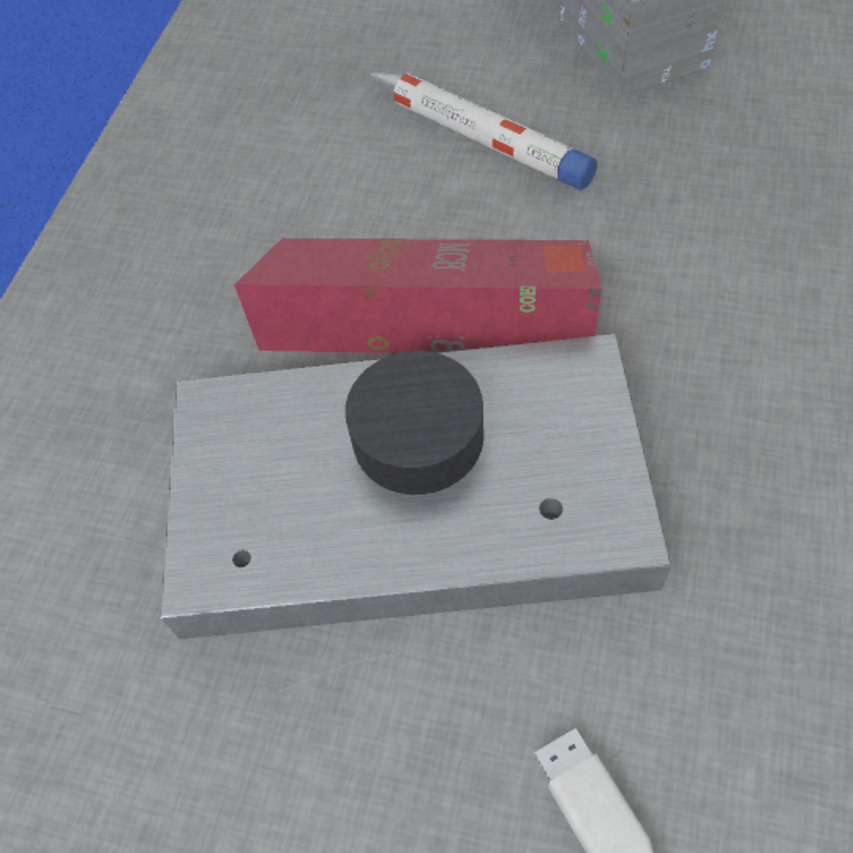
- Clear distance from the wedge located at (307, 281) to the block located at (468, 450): 5 millimetres
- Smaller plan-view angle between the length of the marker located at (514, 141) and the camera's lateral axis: 38°
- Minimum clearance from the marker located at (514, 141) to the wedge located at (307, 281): 25 millimetres
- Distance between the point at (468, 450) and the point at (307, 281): 88 millimetres
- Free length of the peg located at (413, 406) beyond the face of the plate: 18 millimetres
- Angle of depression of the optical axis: 58°
